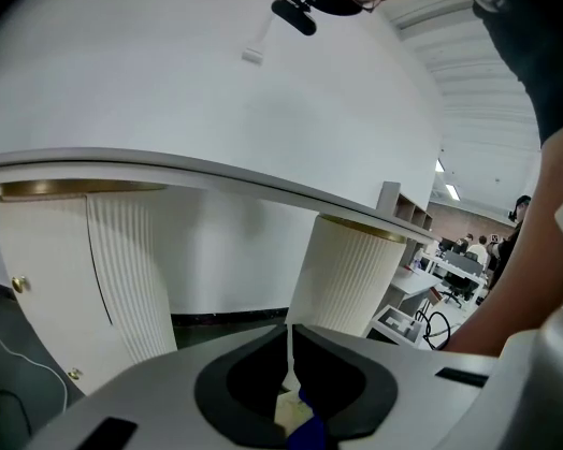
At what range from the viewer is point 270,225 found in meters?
0.77

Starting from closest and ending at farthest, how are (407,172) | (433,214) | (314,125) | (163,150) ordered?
(163,150), (314,125), (407,172), (433,214)

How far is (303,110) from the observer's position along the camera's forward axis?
698mm

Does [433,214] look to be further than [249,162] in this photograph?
Yes

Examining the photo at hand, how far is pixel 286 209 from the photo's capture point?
2.575ft

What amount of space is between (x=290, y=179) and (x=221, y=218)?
0.36 meters

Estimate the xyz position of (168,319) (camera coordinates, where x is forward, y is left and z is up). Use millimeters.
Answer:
(385, 349, -276)

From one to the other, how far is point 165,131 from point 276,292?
937mm

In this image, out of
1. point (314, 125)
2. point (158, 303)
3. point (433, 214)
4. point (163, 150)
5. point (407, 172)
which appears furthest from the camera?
point (433, 214)

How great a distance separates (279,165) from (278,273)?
0.55 meters

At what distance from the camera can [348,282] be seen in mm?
382

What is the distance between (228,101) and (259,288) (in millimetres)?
892

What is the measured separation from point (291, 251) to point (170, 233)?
0.58 m

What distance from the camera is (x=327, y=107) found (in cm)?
73.8

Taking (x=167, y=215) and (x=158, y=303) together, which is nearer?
(x=158, y=303)

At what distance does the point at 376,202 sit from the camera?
105.2 cm

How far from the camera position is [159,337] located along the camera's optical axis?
1.027 ft

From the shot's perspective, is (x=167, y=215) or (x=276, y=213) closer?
(x=167, y=215)

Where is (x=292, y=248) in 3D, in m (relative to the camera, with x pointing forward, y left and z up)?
(0.855, -0.060, -0.126)

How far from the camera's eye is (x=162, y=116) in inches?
19.49

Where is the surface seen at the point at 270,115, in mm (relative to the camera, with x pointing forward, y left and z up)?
(651, 51, 480)

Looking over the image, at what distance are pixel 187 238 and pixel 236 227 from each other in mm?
215

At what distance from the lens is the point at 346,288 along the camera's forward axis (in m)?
0.38
